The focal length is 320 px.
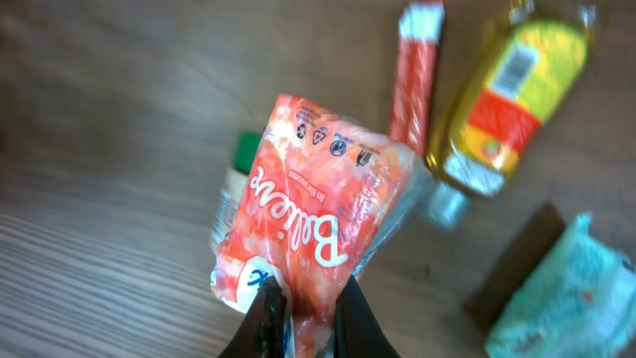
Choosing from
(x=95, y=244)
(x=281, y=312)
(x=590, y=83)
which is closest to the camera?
(x=281, y=312)

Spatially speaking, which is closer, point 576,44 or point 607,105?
point 576,44

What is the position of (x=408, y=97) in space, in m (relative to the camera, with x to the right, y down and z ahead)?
(0.065, -0.059, 0.233)

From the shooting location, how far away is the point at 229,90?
0.252m

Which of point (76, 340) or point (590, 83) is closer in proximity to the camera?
point (590, 83)

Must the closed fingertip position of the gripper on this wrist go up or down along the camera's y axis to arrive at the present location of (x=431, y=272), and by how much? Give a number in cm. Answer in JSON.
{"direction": "down", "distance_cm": 4.1}

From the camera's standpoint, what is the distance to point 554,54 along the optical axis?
7.76 inches

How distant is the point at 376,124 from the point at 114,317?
273 millimetres

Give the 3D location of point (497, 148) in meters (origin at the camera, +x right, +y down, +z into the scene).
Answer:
(0.114, -0.020, 0.204)

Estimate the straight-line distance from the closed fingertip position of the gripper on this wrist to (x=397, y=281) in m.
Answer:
0.182

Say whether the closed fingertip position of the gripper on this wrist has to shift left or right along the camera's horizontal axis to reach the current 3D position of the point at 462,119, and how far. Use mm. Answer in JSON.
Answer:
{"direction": "right", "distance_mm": 94}

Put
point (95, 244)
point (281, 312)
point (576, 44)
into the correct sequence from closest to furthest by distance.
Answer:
point (281, 312) → point (576, 44) → point (95, 244)

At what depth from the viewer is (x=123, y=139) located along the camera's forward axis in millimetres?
260

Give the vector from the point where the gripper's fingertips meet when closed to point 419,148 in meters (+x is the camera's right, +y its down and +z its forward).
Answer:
(0.075, -0.056, 0.141)

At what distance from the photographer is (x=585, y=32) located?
236 millimetres

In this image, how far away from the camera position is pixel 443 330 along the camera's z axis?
261 mm

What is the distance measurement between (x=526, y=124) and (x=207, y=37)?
0.772 feet

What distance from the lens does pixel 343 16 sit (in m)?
0.243

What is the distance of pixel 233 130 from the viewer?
0.836 feet

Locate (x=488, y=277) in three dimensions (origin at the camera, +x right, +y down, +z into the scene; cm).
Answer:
(13.5, 7.8, 25.5)

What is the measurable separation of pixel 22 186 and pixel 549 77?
0.404m

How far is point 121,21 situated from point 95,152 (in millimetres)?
107

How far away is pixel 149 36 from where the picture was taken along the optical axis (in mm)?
251

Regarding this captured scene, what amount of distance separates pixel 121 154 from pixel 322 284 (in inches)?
9.70

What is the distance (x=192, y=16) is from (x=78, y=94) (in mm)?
113

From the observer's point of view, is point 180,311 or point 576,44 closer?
point 576,44

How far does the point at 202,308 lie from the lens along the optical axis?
0.269 metres
